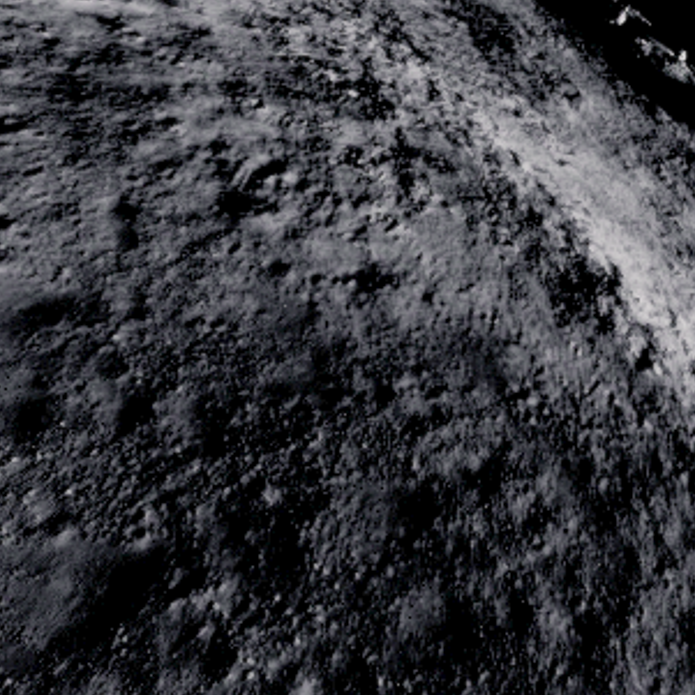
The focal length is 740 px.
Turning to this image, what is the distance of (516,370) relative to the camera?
49.8 ft

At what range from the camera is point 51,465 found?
9.11 m

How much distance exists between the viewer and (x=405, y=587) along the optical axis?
32.4 feet

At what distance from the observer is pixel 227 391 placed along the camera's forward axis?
11.1 metres

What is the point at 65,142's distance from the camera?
13535 millimetres

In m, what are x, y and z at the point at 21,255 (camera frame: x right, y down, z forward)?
(-4.47, -1.37, 11.22)

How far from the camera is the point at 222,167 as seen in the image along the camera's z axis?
15402mm

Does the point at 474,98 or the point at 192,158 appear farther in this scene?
the point at 474,98

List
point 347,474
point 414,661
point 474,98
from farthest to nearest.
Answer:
point 474,98 → point 347,474 → point 414,661

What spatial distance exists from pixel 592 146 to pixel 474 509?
42106 millimetres

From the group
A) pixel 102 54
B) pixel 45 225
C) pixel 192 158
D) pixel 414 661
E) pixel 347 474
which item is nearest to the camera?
pixel 414 661

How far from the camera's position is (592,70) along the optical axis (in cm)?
6822

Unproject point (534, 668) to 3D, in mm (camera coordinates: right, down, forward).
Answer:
(2527, 4182, 9801)

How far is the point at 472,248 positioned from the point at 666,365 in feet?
22.3

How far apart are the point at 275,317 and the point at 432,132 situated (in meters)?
14.5

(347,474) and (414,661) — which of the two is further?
(347,474)

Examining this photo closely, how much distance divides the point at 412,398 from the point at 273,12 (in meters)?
17.3

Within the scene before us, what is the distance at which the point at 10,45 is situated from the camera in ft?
48.5

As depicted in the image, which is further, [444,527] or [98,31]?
[98,31]

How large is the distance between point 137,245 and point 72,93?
14.1ft

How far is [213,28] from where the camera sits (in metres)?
20.4

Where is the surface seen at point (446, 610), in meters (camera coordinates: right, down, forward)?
(1.38, 3.41, 9.89)

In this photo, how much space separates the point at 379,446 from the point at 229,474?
2.53 m
